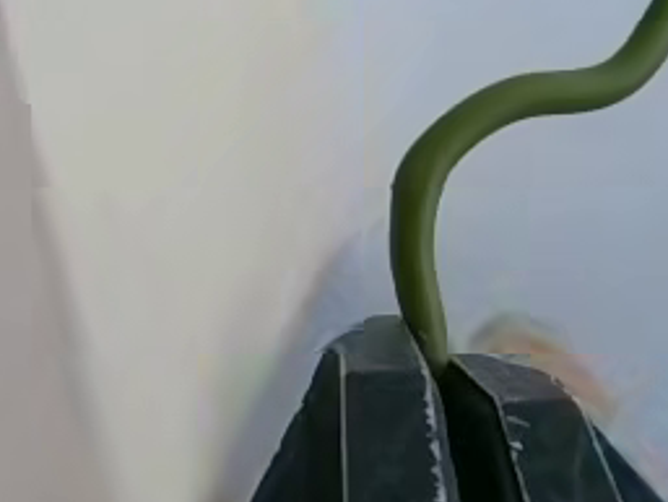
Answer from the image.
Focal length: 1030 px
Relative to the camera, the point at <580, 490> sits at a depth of 6.8 cm.
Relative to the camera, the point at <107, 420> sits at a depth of 41.2 cm.
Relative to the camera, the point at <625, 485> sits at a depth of 7.0 cm.
